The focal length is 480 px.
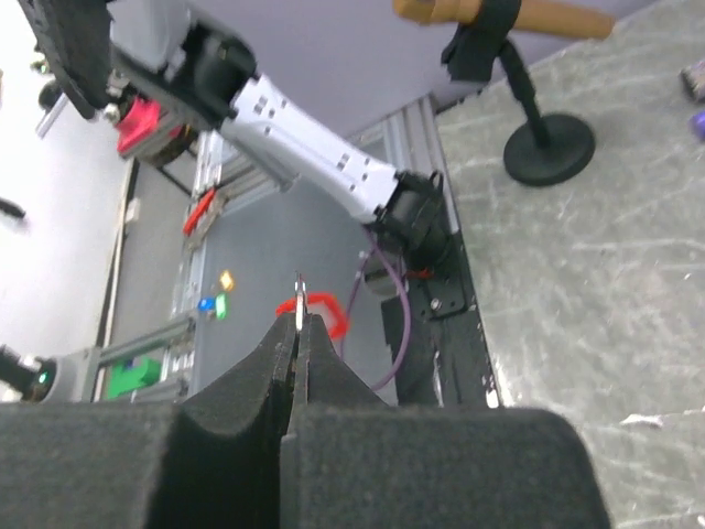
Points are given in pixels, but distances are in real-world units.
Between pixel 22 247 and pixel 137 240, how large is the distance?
0.606m

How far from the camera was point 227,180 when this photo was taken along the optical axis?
3.393 ft

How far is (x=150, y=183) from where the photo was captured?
9.821ft

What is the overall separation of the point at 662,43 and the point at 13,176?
110.73 inches

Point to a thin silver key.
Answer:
(297, 295)

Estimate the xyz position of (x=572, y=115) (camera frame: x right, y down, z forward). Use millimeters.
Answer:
(282, -192, 632)

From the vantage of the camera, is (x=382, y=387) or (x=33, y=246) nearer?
(x=382, y=387)

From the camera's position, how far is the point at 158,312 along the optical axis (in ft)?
7.527

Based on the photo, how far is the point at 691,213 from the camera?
52.0cm

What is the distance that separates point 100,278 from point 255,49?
7.858ft

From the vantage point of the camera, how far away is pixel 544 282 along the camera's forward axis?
0.568m

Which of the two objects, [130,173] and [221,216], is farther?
[130,173]

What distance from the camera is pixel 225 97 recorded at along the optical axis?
0.462m

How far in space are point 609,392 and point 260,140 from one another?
43.2 cm

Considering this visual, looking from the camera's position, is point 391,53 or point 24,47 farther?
point 24,47

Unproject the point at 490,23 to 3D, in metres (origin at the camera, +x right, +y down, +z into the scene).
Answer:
(0.132, -0.232, 0.467)

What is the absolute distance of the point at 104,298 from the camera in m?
2.627

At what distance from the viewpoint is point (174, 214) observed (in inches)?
103.66
